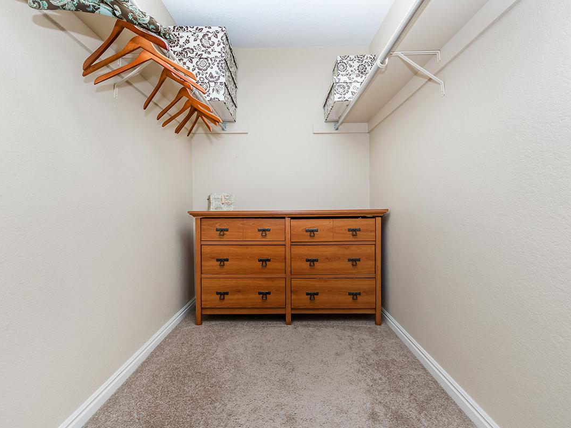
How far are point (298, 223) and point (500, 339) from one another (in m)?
1.37

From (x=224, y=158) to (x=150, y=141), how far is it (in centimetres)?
88

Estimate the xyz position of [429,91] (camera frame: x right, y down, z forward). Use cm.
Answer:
(79, -67, 152)

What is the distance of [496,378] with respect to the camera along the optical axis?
1047 mm

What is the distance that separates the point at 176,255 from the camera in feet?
7.14

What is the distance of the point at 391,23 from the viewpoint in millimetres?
1968

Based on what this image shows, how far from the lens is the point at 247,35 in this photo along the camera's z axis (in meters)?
2.34

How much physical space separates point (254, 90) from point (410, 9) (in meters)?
1.76

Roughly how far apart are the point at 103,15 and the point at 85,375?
1.48 meters

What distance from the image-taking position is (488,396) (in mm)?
1082

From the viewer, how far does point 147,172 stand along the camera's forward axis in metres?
1.72

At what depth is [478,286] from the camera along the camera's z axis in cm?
115

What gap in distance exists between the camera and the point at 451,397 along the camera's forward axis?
1299mm

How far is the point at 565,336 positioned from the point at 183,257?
7.39ft

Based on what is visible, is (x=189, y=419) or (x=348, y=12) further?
(x=348, y=12)

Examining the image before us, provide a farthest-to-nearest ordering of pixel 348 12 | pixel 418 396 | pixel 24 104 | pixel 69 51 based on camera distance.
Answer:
pixel 348 12 → pixel 418 396 → pixel 69 51 → pixel 24 104

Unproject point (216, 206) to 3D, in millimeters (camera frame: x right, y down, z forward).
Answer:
(-588, -61, 2359)

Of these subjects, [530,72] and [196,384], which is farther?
[196,384]

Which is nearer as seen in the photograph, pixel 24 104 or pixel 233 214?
pixel 24 104

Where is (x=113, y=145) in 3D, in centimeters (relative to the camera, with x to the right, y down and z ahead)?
(-86, -34, 138)

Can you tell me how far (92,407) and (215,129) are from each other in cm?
211

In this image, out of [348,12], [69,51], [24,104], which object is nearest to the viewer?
[24,104]

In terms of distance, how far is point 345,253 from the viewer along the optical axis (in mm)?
2138
